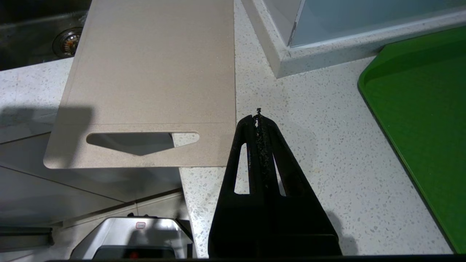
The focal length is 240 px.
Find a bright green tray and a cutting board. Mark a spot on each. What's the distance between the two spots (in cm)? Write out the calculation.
Bright green tray: at (411, 84), depth ≈ 36.2 cm
Cutting board: at (151, 82), depth ≈ 35.2 cm
Gap across the image ≈ 40.0 cm
Depth gap = 36.2 - 35.2 = 1.0 cm
Distance = √(gap across the image² + depth gap²) = √(40.0² + 1.0²) = 40.0 cm
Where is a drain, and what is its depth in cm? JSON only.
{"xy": [67, 39], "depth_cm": 65.2}
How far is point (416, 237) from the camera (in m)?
0.276
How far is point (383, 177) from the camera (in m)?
0.303
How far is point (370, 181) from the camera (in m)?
0.301
